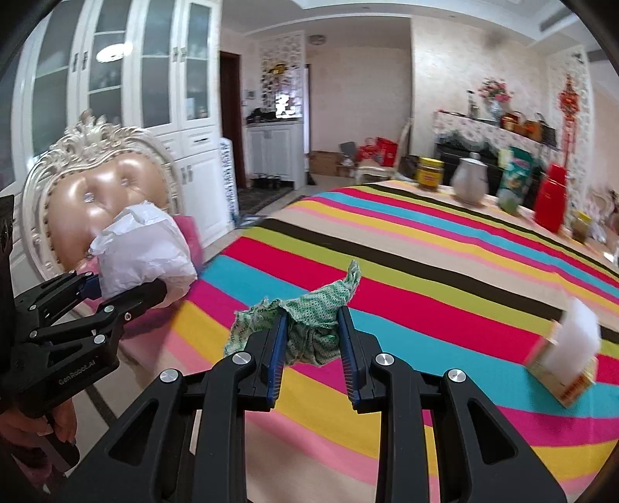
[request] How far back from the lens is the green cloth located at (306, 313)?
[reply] It's roughly 11 centimetres from the lens.
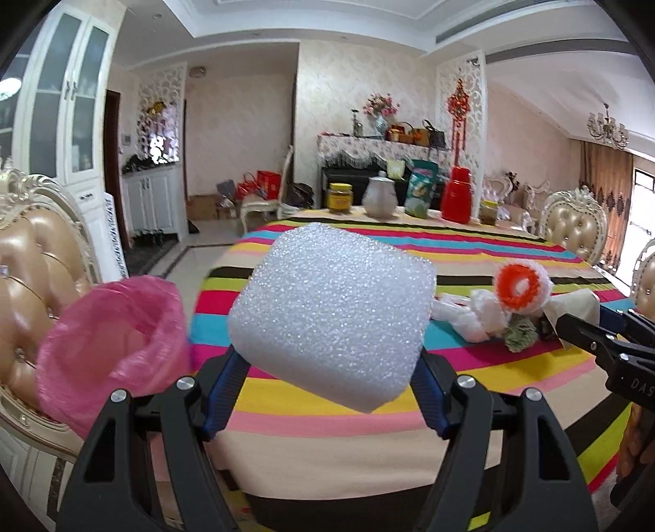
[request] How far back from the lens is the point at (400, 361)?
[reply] It's roughly 7 centimetres from the lens.
